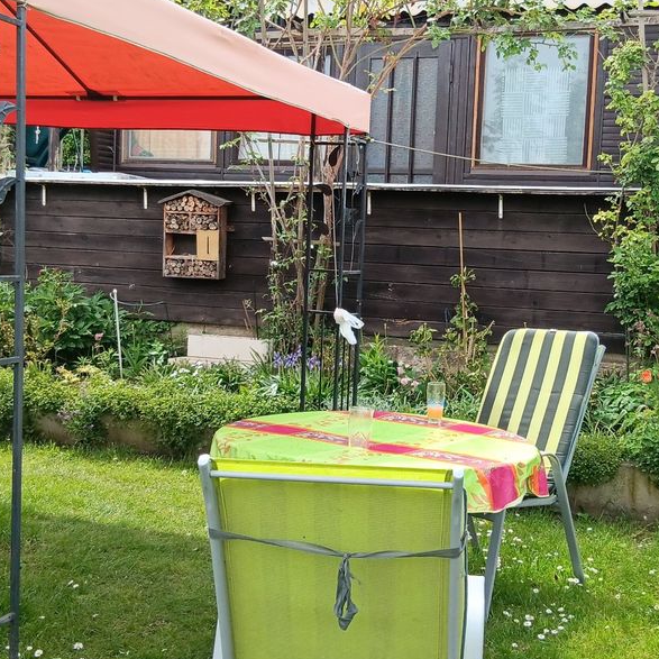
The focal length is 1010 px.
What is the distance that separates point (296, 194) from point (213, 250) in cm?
85

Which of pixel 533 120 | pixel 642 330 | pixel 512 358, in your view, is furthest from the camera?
pixel 533 120

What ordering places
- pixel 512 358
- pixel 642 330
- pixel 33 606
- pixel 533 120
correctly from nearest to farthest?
pixel 33 606 → pixel 512 358 → pixel 642 330 → pixel 533 120

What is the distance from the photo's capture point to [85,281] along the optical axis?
8.69 meters

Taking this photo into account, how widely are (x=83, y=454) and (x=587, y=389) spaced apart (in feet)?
11.0

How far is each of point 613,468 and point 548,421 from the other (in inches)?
36.5

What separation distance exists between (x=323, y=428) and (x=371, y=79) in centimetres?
472

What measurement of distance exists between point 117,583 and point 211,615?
0.58 metres

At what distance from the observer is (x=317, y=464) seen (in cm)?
215

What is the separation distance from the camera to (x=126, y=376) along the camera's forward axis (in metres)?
7.57

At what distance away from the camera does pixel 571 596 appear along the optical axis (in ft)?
13.6

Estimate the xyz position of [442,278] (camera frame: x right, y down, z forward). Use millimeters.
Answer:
(846, -377, 7511)

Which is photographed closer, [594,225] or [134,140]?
[594,225]

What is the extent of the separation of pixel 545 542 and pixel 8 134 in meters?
6.30

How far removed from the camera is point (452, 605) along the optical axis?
2.18 m

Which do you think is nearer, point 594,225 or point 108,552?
point 108,552

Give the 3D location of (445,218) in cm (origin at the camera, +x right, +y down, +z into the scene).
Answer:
(86, -83, 750)

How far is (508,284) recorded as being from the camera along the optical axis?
731 centimetres

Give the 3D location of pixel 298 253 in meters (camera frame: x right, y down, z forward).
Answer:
(-0.23, -0.56, 7.45)

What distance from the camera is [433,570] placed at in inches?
85.5

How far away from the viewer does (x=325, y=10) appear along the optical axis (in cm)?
763

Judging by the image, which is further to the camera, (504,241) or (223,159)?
(223,159)

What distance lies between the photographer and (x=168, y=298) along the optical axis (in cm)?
842
